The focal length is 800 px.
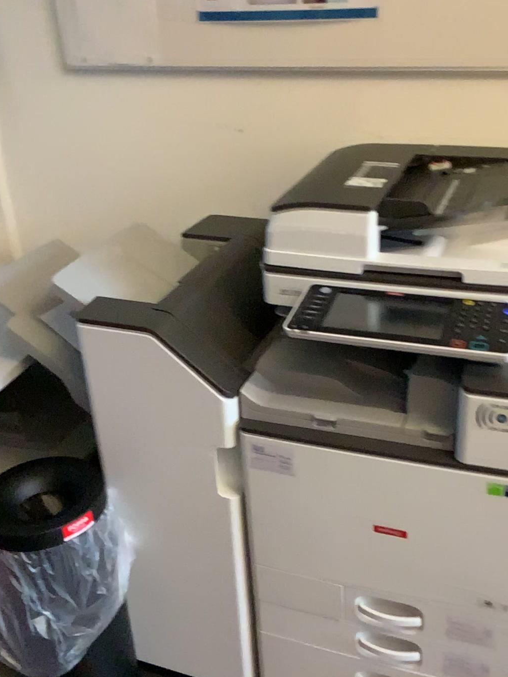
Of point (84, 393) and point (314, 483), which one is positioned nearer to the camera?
point (314, 483)

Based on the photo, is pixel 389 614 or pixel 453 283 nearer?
pixel 453 283

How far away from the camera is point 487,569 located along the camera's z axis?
139 centimetres

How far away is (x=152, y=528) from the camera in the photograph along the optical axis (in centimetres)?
167

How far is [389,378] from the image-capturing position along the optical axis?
1462 mm

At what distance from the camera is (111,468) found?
1663mm

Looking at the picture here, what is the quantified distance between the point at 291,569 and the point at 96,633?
0.43 meters

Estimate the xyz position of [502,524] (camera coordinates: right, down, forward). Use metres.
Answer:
(0.42, 0.32, 1.33)

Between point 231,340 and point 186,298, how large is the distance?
0.39ft

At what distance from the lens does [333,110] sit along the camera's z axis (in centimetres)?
183

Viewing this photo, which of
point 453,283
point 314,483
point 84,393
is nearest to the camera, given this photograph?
point 453,283

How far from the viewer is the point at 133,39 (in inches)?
74.9

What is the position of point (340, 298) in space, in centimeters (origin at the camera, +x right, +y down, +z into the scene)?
(16, -7, 144)

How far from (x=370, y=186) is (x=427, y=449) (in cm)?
50

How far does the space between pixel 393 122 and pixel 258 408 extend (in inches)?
29.9

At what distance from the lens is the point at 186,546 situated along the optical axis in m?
1.67

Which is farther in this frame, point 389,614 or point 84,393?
point 84,393

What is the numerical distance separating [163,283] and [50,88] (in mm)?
707

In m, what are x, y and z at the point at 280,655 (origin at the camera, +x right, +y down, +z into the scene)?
(0.06, 0.69, 1.71)

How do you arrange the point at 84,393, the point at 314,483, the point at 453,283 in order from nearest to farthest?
the point at 453,283
the point at 314,483
the point at 84,393

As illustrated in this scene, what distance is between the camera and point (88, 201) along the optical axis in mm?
2172

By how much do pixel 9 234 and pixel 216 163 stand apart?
0.67m

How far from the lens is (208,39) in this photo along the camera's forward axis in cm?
183
